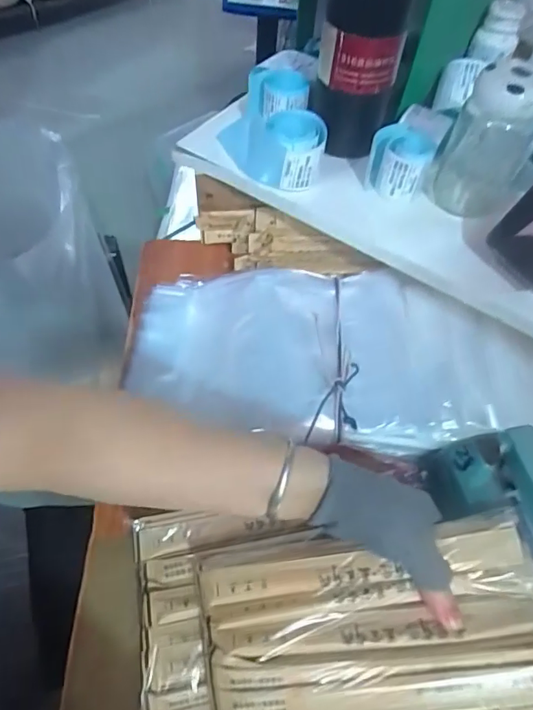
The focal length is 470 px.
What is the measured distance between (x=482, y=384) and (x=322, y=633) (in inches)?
11.62

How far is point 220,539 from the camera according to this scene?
0.40m

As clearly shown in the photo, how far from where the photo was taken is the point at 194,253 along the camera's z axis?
0.63m

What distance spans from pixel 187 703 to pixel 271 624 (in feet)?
0.29

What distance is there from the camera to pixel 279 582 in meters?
0.34

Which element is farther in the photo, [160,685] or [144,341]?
[144,341]

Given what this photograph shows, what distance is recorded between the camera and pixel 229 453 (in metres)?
0.33

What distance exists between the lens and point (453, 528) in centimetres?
34.8

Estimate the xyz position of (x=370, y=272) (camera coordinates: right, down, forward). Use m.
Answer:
(0.116, -0.092, 0.533)

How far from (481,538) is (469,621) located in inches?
2.19

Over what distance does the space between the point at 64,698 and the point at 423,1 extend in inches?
27.58

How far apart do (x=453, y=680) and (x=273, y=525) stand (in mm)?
167

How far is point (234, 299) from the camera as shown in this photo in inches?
21.05

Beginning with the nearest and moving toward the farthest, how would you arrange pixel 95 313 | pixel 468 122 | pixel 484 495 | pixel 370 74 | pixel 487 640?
1. pixel 487 640
2. pixel 484 495
3. pixel 370 74
4. pixel 468 122
5. pixel 95 313

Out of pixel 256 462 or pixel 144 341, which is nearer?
pixel 256 462

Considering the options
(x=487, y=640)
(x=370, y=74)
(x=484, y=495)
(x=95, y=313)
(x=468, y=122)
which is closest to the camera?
(x=487, y=640)

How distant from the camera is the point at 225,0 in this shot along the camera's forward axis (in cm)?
118.0

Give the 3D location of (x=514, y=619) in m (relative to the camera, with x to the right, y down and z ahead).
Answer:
(0.168, 0.180, 0.318)

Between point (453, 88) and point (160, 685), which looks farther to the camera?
point (453, 88)

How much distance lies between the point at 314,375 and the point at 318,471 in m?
0.15

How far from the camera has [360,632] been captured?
1.044ft

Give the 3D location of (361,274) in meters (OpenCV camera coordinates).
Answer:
(0.106, -0.089, 0.531)

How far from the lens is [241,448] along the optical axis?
327 mm
